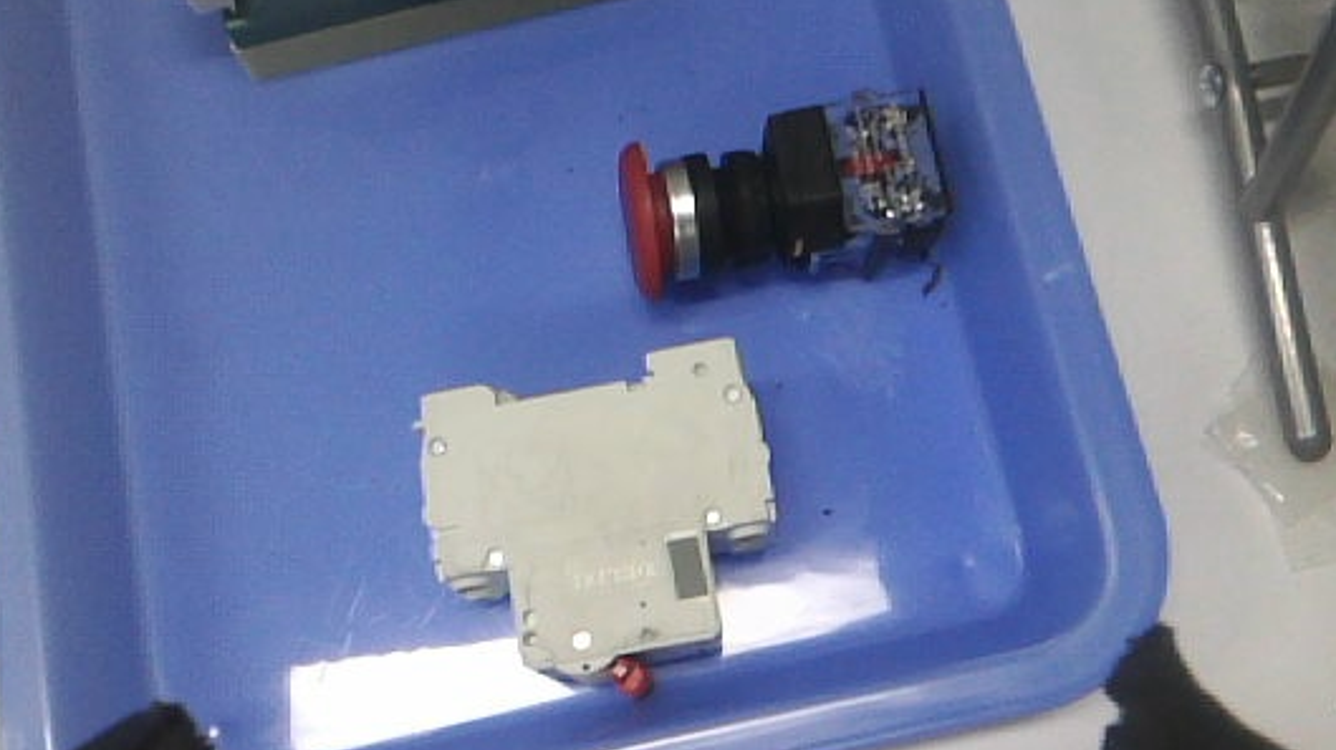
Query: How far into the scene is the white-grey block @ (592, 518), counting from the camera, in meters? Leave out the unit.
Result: 0.27
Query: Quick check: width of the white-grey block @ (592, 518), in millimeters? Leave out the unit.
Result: 76
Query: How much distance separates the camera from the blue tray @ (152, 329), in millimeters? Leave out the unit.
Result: 324
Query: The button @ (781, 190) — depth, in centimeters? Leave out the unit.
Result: 29
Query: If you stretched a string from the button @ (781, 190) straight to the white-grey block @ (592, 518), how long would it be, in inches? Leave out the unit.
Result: 4
